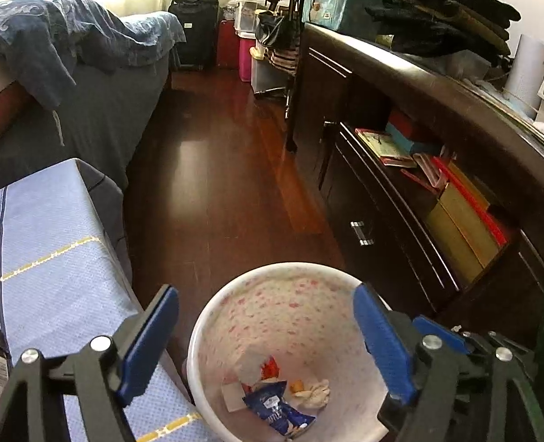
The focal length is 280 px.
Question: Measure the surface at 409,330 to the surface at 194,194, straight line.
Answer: 102.3 cm

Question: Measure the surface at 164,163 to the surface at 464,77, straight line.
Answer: 115.3 cm

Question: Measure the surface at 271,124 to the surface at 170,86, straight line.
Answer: 93.2 cm

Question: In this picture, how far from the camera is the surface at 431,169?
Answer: 62.7 cm

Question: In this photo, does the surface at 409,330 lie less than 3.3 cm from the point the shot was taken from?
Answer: no

